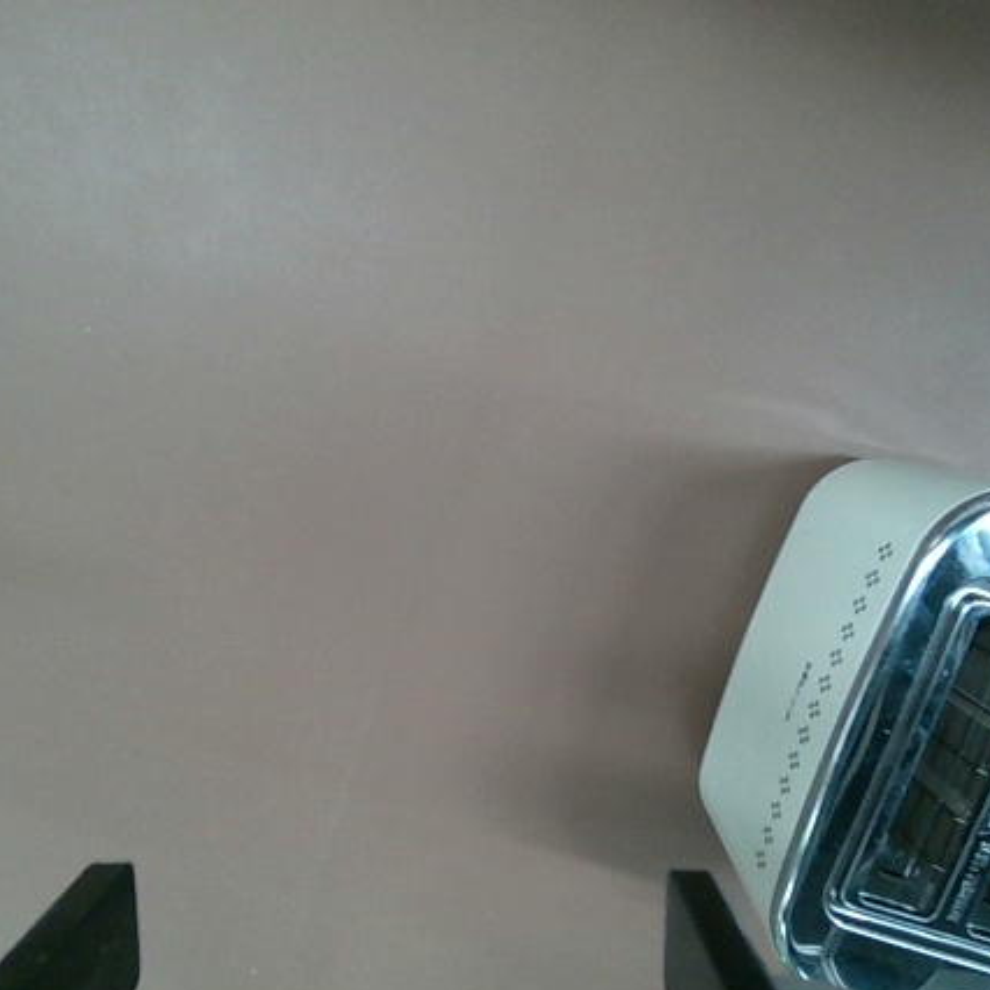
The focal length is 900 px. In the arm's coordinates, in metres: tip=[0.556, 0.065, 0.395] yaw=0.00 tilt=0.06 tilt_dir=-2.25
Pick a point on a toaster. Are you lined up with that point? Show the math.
Toaster: at (951, 768)
Where the gripper would land: (469, 552)
Offset right in the image ≈ 0.223 m
Offset up in the image ≈ -0.078 m
Image right, in the arm's axes = (cos(yaw), sin(yaw)) = (cos(0.00), sin(0.00)) = (1.000, 0.000)
Image up, in the arm's axes = (-sin(yaw), cos(yaw)) = (0.000, 1.000)
Move = offset right × image right + offset up × image up = 0.223 × (1.000, 0.000) + (-0.078) × (0.000, 1.000) = (0.223, -0.078) m
New position = tip + move = (0.556, 0.065) + (0.223, -0.078) = (0.779, -0.013) m
Distance to move = √(0.223² + (-0.078)²) = 0.236 m
Lined up (within 0.02 m)? 0.236 ≥ 0.02, so no
